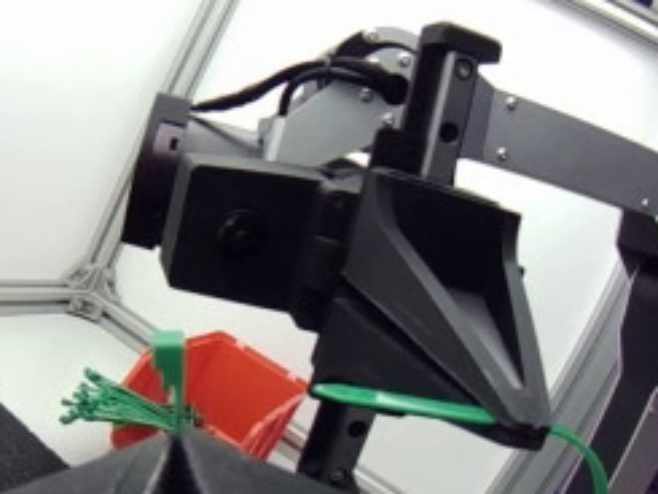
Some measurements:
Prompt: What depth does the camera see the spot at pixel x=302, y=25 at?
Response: Approximately 35.0 in.

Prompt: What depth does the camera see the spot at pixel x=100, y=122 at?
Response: Approximately 32.9 in.

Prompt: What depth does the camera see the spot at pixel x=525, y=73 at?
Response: Approximately 31.4 in.

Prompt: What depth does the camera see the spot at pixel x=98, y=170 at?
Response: Approximately 34.5 in.

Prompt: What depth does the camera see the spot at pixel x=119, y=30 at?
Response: Approximately 30.5 in.

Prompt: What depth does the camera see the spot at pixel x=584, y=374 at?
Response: Approximately 28.5 in.

